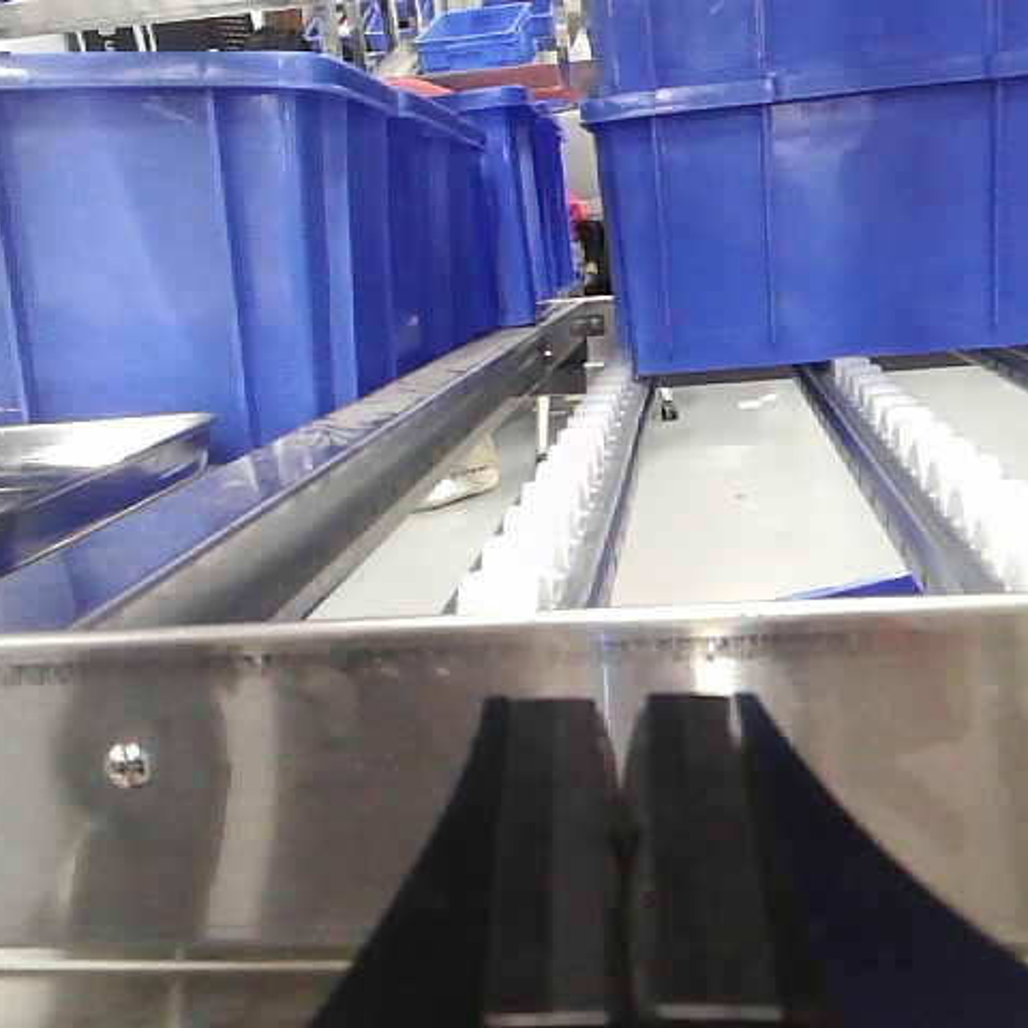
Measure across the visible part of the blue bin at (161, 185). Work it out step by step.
Physical size: about 15.2 cm
Edge pixels: (161, 54), (161, 410)
Size in the image = 410 - 54 = 356 px
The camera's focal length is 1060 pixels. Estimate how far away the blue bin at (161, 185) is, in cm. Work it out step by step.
Distance from the camera = focal length * physical size / size in the image = 1060 * 15.2 / 356 = 45.3 cm
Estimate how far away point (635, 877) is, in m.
0.086
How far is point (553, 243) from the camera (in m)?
1.093
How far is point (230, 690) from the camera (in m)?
0.199
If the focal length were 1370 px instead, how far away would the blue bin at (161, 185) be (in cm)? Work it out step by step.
Distance from the camera = focal length * physical size / size in the image = 1370 * 15.2 / 356 = 58.5 cm
